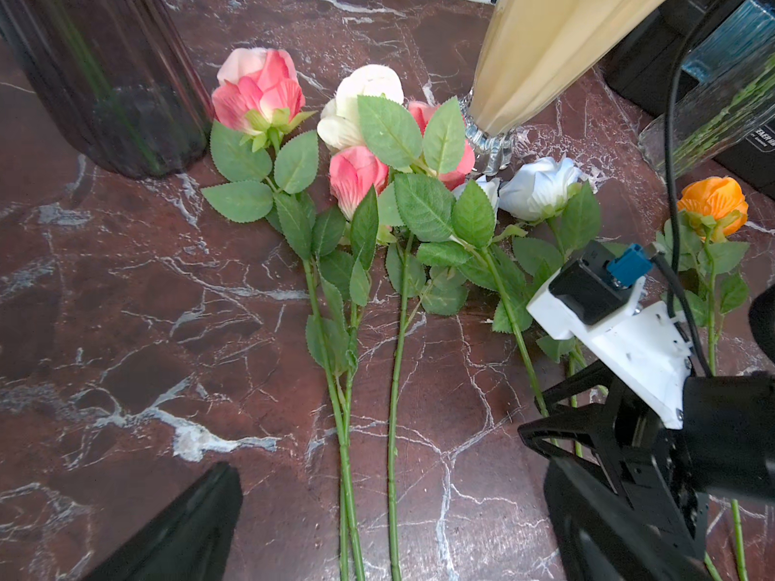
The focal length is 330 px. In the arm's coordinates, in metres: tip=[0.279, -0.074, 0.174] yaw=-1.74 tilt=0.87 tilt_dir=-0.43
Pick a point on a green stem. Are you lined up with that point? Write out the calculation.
Green stem: pixel (307, 267)
Going straight down, the gripper lands at: (329, 440)
Error right in the picture ≈ -0.026 m
Error up in the picture ≈ 0.124 m
Picture right, in the arm's axes = (cos(yaw), sin(yaw)) = (cos(-1.74), sin(-1.74)) = (-0.168, -0.986)
Picture up, in the arm's axes = (-sin(yaw), cos(yaw)) = (0.986, -0.168)
Move = error right × picture right + error up × picture up = -0.026 × (-0.168, -0.986) + 0.124 × (0.986, -0.168) = (0.127, 0.005) m
Goal = tip + move = (0.279, -0.074) + (0.127, 0.005) = (0.406, -0.069) m
Length of the move = √(0.127² + 0.005²) = 0.127 m
Lined up (within 0.02 m)? 0.127 ≥ 0.02, so no
